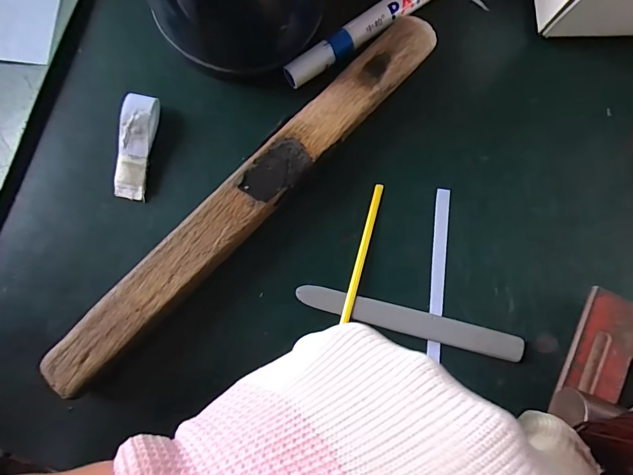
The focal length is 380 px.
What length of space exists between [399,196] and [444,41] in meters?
0.103

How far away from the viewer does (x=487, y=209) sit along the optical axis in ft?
0.744

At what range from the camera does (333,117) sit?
209mm

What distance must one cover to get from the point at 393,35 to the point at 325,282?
147 mm

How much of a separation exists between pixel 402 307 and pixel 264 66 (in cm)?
16.2

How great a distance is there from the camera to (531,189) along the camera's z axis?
0.228 metres

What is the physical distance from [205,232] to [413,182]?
4.84 inches

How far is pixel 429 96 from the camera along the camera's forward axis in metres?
0.230

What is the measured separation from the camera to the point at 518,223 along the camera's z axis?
0.227m

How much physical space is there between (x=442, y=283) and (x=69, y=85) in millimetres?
249

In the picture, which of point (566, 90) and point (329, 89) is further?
point (566, 90)

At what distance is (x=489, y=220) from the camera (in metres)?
0.227

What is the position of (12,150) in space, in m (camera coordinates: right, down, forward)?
(-0.178, -0.051, 0.224)

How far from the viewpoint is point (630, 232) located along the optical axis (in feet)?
0.745

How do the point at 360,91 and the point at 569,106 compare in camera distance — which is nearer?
the point at 360,91

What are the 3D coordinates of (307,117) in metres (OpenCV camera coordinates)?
(-0.005, -0.066, 0.209)

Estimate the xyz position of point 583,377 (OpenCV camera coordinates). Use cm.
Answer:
(13.3, 7.0, 18.6)

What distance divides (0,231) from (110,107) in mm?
96

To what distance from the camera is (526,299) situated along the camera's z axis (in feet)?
0.728

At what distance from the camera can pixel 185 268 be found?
0.645 feet
